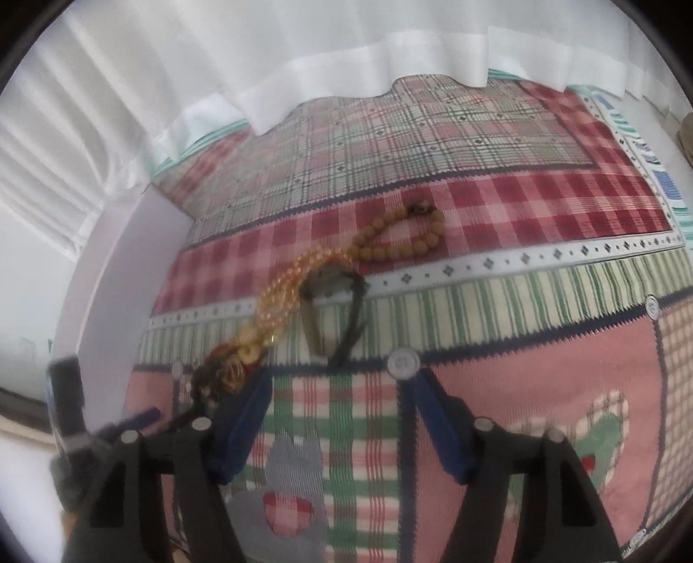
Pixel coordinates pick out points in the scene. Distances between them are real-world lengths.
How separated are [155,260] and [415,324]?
13.16 inches

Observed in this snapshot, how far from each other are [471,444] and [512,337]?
0.118 meters

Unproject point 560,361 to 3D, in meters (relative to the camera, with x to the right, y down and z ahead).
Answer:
(0.152, 0.044, 0.135)

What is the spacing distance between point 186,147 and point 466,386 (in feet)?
2.268

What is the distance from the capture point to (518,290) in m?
0.164

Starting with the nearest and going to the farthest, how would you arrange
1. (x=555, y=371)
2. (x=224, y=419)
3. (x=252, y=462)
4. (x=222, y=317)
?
(x=224, y=419) < (x=555, y=371) < (x=252, y=462) < (x=222, y=317)

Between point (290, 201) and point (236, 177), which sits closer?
point (290, 201)

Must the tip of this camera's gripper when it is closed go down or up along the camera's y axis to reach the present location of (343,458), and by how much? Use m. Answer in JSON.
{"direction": "down", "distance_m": 0.078}

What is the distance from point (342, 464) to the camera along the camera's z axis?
0.165m

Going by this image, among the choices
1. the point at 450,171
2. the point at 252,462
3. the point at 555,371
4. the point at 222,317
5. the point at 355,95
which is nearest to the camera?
the point at 555,371

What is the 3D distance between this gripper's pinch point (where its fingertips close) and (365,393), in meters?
0.060

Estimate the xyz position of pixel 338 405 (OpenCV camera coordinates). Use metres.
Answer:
(-0.003, 0.077, 0.182)

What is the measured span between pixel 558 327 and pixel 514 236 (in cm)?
8.0

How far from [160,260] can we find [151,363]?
0.461 feet

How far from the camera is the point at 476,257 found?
18.4 centimetres

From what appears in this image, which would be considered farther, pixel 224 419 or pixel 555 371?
pixel 555 371

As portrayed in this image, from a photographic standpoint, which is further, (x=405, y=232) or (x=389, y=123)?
(x=389, y=123)

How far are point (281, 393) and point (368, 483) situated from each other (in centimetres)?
9.9

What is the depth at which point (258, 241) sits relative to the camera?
0.890 ft

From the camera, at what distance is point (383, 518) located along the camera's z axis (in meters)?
0.140

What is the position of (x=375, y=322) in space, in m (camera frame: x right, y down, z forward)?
(0.025, 0.017, 0.196)

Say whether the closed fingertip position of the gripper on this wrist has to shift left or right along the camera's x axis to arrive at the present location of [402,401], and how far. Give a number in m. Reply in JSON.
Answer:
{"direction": "right", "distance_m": 0.040}

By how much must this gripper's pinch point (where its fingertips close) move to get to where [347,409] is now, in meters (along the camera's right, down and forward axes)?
(0.002, 0.042, 0.050)

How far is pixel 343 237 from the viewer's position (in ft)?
0.771

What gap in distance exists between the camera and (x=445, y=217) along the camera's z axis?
0.205m

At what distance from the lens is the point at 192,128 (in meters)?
0.445

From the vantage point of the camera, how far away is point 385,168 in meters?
0.249
